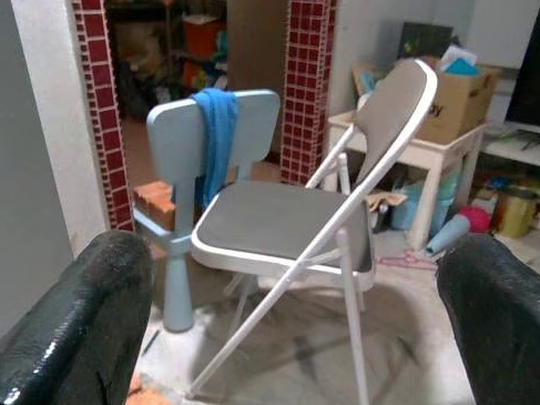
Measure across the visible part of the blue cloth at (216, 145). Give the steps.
Physical span ≈ 24.6 cm
Edge pixels: (214, 89), (218, 192)
Span in the image = √((218 − 214)² + (192 − 89)²) = 103 px
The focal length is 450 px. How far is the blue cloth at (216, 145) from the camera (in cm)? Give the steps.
Distance = focal length × physical span / span in the image = 450 × 24.6 / 103 = 107.5 cm
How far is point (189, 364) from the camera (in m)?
1.173
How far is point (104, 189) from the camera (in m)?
1.120
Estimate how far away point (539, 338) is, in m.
0.066
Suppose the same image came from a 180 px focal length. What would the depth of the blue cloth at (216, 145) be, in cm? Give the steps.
Distance = focal length × physical span / span in the image = 180 × 24.6 / 103 = 43.0 cm
